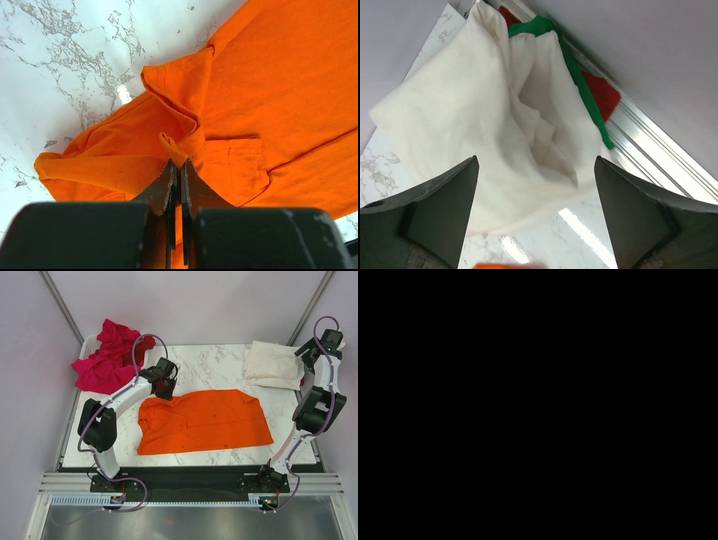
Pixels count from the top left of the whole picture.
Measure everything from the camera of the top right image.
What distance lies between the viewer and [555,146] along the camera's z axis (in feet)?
0.714

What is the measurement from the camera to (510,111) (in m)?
0.191

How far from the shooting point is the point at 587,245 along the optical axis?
30.8cm

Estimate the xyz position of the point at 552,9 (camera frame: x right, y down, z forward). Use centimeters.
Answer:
(1.6, -13.4, 23.3)

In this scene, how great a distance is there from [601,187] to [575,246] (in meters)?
0.218

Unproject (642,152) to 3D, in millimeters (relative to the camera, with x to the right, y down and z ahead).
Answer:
(136, 23, 282)

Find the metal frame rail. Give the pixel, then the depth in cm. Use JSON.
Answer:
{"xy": [662, 151], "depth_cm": 27.3}

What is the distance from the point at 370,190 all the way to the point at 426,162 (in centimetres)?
27.6

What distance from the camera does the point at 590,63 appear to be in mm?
290

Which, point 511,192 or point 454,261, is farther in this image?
point 511,192

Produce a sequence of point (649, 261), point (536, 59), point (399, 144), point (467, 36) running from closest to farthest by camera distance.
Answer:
point (649, 261)
point (467, 36)
point (536, 59)
point (399, 144)

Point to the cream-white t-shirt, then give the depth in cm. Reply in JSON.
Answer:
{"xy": [471, 112], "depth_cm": 20.9}

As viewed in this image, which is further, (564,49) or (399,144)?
(399,144)

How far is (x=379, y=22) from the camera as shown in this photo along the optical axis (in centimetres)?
27.4

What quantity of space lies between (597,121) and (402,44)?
303 mm

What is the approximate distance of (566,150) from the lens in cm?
21.6

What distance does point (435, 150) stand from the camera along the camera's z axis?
256mm

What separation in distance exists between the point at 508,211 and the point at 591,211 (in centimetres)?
13.3

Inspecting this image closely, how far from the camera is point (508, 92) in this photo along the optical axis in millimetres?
185
